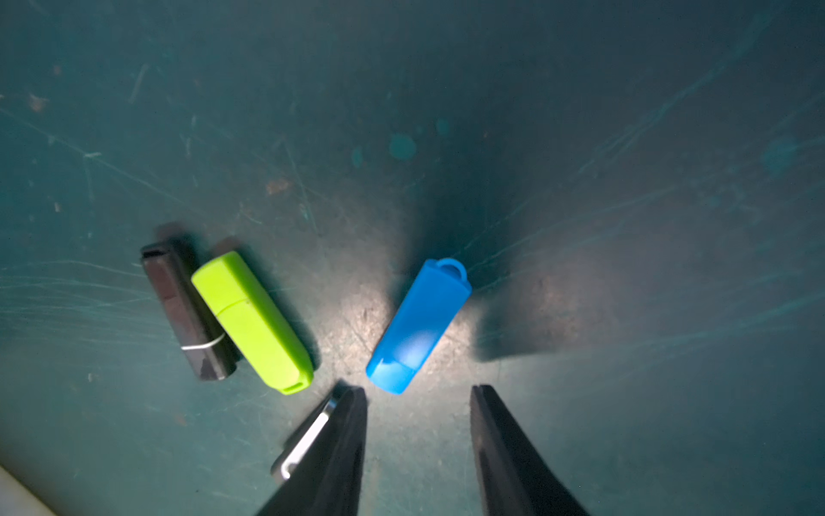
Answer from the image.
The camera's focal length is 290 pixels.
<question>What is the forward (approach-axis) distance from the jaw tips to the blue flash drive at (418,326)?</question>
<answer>About 0.016 metres, forward only.</answer>
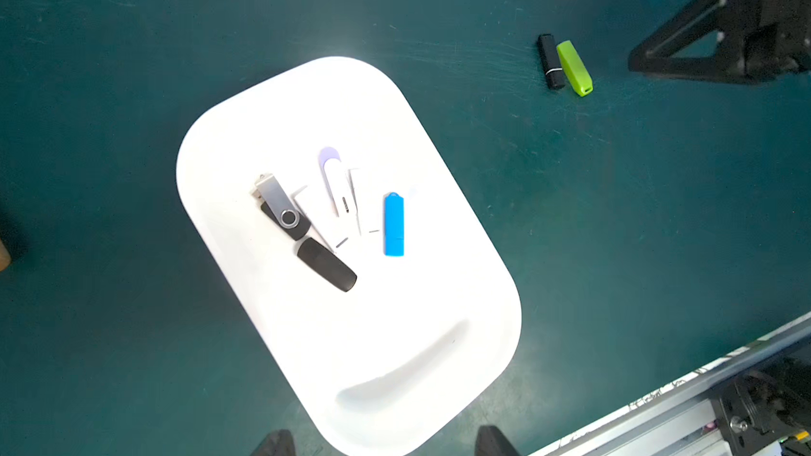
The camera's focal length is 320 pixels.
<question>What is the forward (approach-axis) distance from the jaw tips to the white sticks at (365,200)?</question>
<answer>About 0.202 metres, forward only.</answer>
